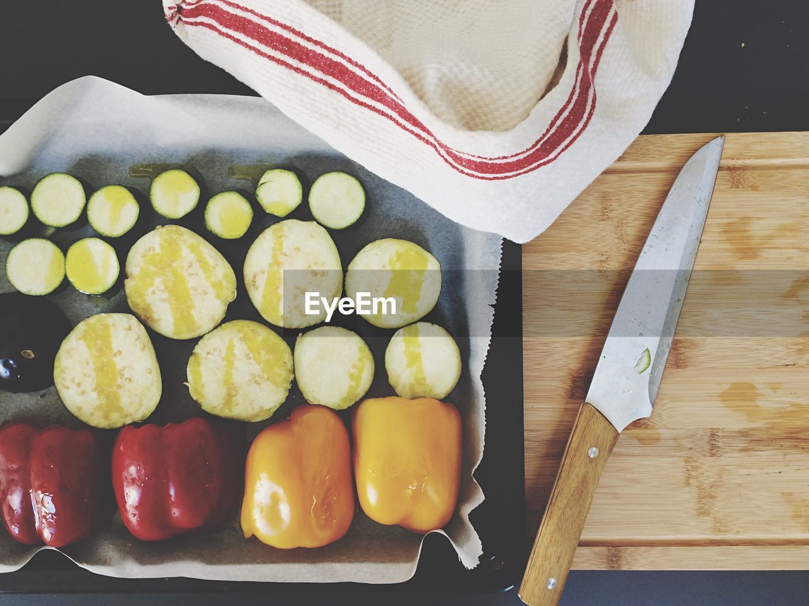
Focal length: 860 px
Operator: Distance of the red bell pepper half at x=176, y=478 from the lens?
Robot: around 49.4 cm
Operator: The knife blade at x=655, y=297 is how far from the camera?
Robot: around 51.8 cm
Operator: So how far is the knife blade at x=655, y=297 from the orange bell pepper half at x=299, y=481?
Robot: around 23.7 cm
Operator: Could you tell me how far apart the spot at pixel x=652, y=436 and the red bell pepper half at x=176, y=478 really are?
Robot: around 28.6 cm
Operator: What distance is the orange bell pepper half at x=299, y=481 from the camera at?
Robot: around 49.7 cm
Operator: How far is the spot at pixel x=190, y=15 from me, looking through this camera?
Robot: around 50.6 cm
